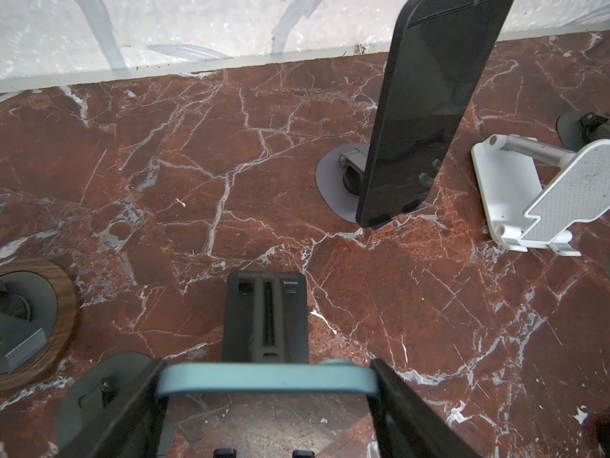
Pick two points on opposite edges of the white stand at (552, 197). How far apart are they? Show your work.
Actual size ≈ 8.9 cm
Edges: (550, 248), (554, 147)
Apparent size = sqrt((554 - 550)^2 + (248 - 147)^2) = 101 px
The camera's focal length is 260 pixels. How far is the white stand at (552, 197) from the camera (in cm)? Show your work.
Depth = focal length * actual size / apparent size = 260 * 8.9 / 101 = 22.9 cm
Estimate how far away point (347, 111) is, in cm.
29.9
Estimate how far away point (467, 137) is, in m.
0.297
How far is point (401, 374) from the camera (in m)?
0.214
